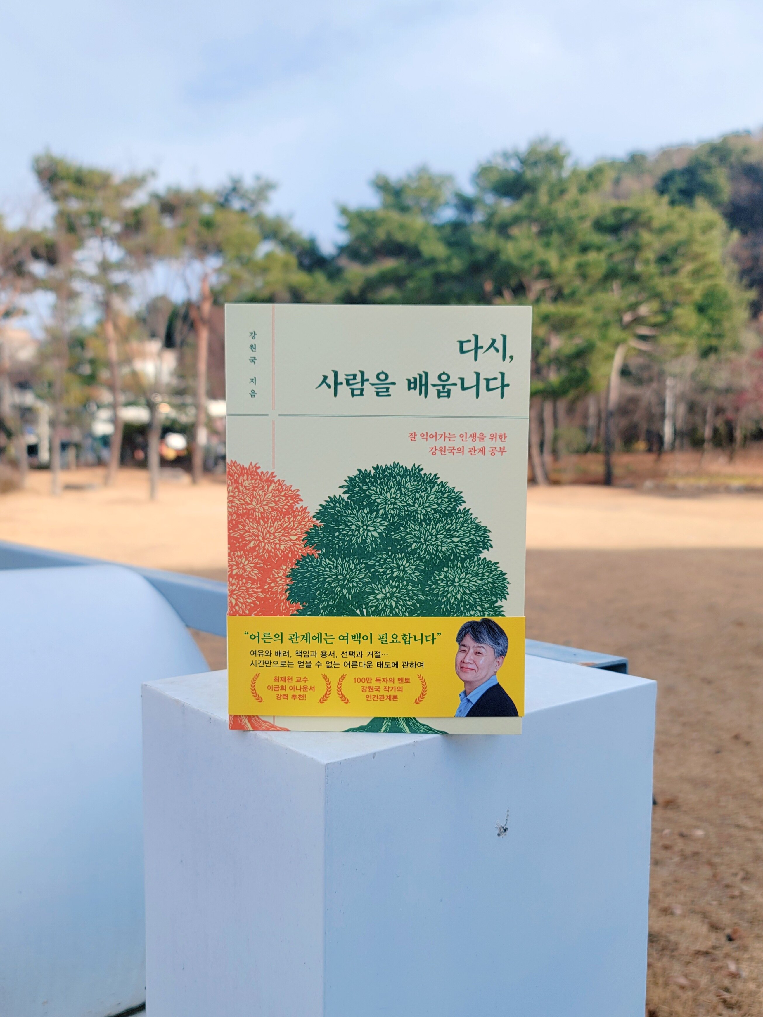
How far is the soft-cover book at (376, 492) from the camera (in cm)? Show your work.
Opposite edges: (376, 306), (376, 732)
True span ≈ 21.2 cm
Apparent span = 732 − 306 = 426 px
Focal length ≈ 730 px
Depth = focal length × true span / apparent span = 730 × 21.2 / 426 = 36.3 cm
